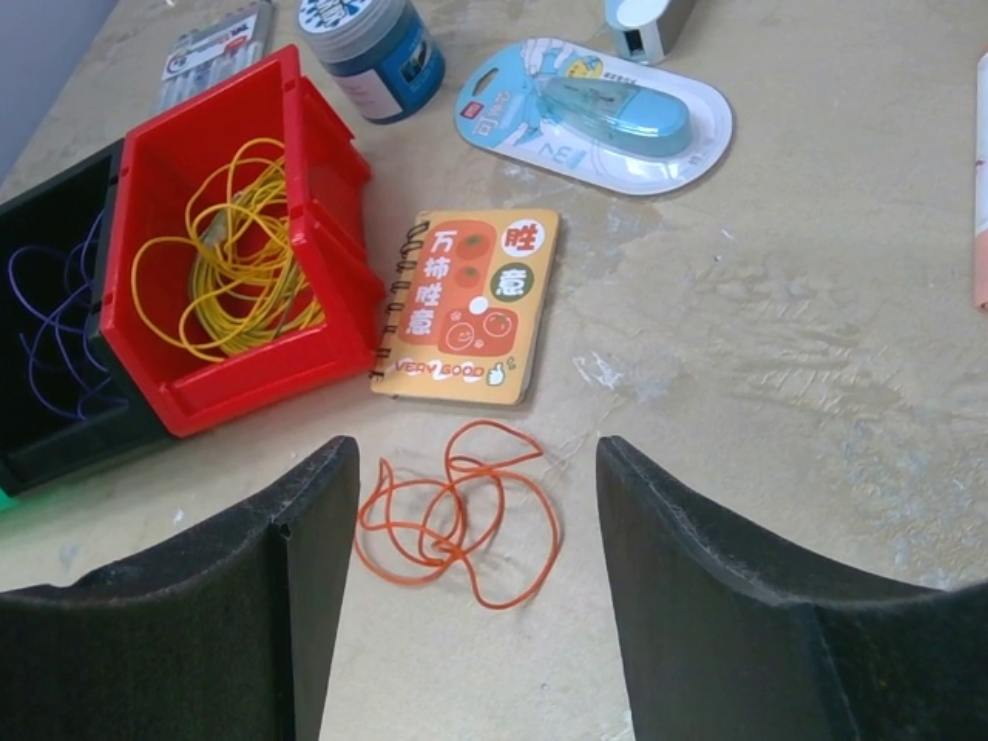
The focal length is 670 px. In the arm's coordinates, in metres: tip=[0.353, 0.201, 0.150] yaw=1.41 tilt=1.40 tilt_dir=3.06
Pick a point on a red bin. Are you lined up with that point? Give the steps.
Red bin: at (267, 104)
Spot straight below the gripper: (625, 570)
Offset right in the image ≈ -0.160 m
Offset up in the image ≈ 0.259 m
Image right, in the arm's axes = (cos(yaw), sin(yaw)) = (cos(1.41), sin(1.41)) = (0.160, 0.987)
Image up, in the arm's axes = (-sin(yaw), cos(yaw)) = (-0.987, 0.160)
Move = offset right × image right + offset up × image up = -0.160 × (0.160, 0.987) + 0.259 × (-0.987, 0.160) = (-0.281, -0.116) m
Goal = tip + move = (0.353, 0.201) + (-0.281, -0.116) = (0.072, 0.085) m
Distance to move = √((-0.281)² + (-0.116)²) = 0.304 m
Lined up (within 0.02 m)? 0.304 ≥ 0.02, so no
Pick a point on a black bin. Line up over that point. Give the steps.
Black bin: at (22, 436)
Spot straight below the gripper: (625, 570)
Offset right in the image ≈ -0.334 m
Offset up in the image ≈ 0.096 m
Image right, in the arm's axes = (cos(yaw), sin(yaw)) = (cos(1.41), sin(1.41)) = (0.160, 0.987)
Image up, in the arm's axes = (-sin(yaw), cos(yaw)) = (-0.987, 0.160)
Move = offset right × image right + offset up × image up = -0.334 × (0.160, 0.987) + 0.096 × (-0.987, 0.160) = (-0.148, -0.314) m
Goal = tip + move = (0.353, 0.201) + (-0.148, -0.314) = (0.205, -0.113) m
Distance to move = √((-0.148)² + (-0.314)²) = 0.347 m
Already lined up (within 0.02 m)? 0.347 ≥ 0.02, so no
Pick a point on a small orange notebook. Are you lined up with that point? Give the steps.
Small orange notebook: at (454, 354)
Spot straight below the gripper: (625, 570)
Offset right in the image ≈ -0.068 m
Offset up in the image ≈ 0.105 m
Image right, in the arm's axes = (cos(yaw), sin(yaw)) = (cos(1.41), sin(1.41)) = (0.160, 0.987)
Image up, in the arm's axes = (-sin(yaw), cos(yaw)) = (-0.987, 0.160)
Move = offset right × image right + offset up × image up = -0.068 × (0.160, 0.987) + 0.105 × (-0.987, 0.160) = (-0.115, -0.050) m
Goal = tip + move = (0.353, 0.201) + (-0.115, -0.050) = (0.238, 0.151) m
Distance to move = √((-0.115)² + (-0.050)²) = 0.125 m
Lined up (within 0.02 m)? 0.125 ≥ 0.02, so no
